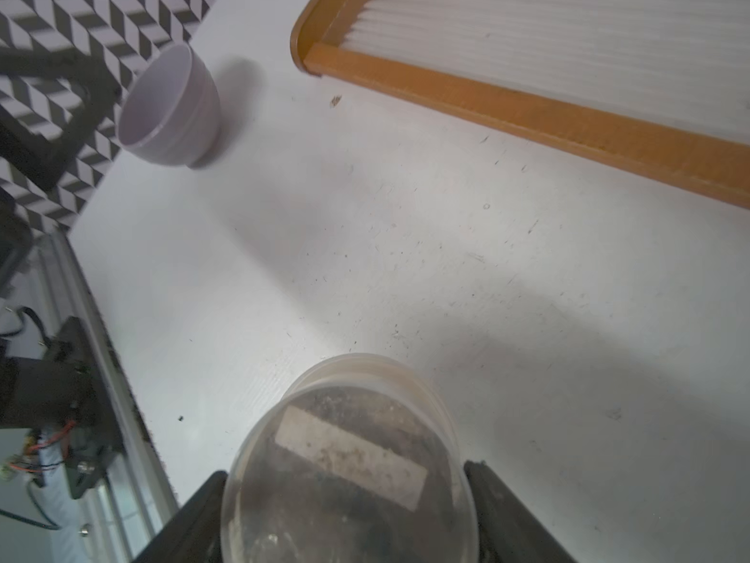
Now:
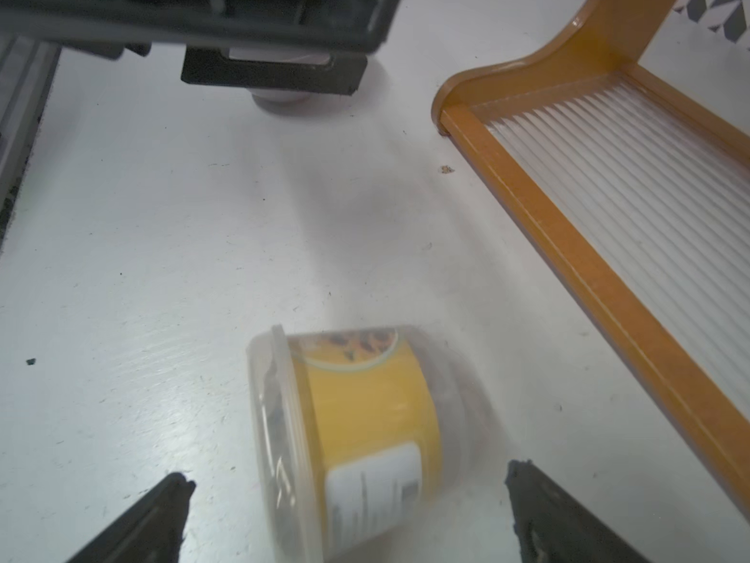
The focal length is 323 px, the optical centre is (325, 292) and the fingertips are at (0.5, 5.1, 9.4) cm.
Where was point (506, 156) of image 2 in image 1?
[363, 58]
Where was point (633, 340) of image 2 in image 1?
[502, 121]
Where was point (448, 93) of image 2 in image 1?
[297, 44]
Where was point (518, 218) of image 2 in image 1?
[397, 96]
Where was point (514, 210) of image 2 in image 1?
[390, 93]
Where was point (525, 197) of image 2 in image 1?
[390, 78]
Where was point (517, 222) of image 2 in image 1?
[400, 98]
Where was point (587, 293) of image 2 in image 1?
[462, 112]
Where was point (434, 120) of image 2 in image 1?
[305, 72]
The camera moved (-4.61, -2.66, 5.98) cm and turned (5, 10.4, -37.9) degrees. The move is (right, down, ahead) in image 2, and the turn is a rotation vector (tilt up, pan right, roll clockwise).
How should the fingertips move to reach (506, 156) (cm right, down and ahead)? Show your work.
Match in image 1: (363, 58)
Lens distortion: small, but non-square pixels can throw off triangulation
Depth by eye ~ 22.4 cm
Right of the camera ~ 12.5 cm
Down from the camera ~ -8.8 cm
Offset = (right, down, depth) - fingertips = (12.5, -8.8, 22.4) - (0.5, 5.1, 9.4) = (12.0, -13.9, 13.0) cm
If I closed now, would that point be between the fingertips? no
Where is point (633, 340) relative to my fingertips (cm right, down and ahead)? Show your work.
Match in image 1: (502, 121)
Lens distortion: small
With the camera's turn undone = (502, 121) rotated by (-5, -10.4, 37.9) degrees = (482, 276)
Disparity in x = 482 - 633 = -151 px
Pixels from centre = 482 - 325 = 157 px
Depth = (focal length * move right - pixels from centre * move ahead) / disparity = (323 * (-4.61) - 157 * 5.98) / (-151) = (-1489.03 - 938.86) / (-151) = -2427.89 / (-151) = 16.1 cm
Right of the camera ~ 15.4 cm
Down from the camera ~ 2.2 cm
Offset = (right, down, depth) - fingertips = (15.4, 2.2, 16.1) - (0.5, 5.1, 9.4) = (14.9, -2.9, 6.7) cm
If I closed now, would that point be between the fingertips? no
